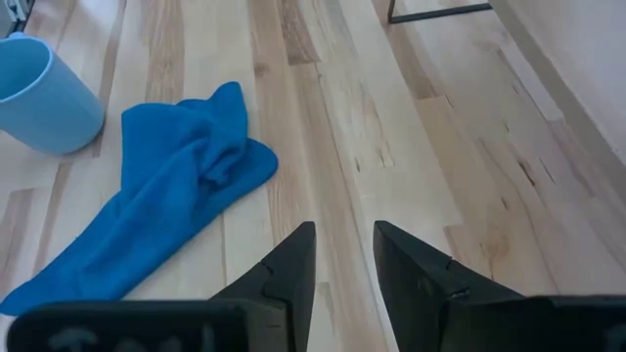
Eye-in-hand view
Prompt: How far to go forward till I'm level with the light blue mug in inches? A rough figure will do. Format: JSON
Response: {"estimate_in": 8}

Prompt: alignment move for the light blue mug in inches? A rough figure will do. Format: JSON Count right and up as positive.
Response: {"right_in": -10, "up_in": 1}

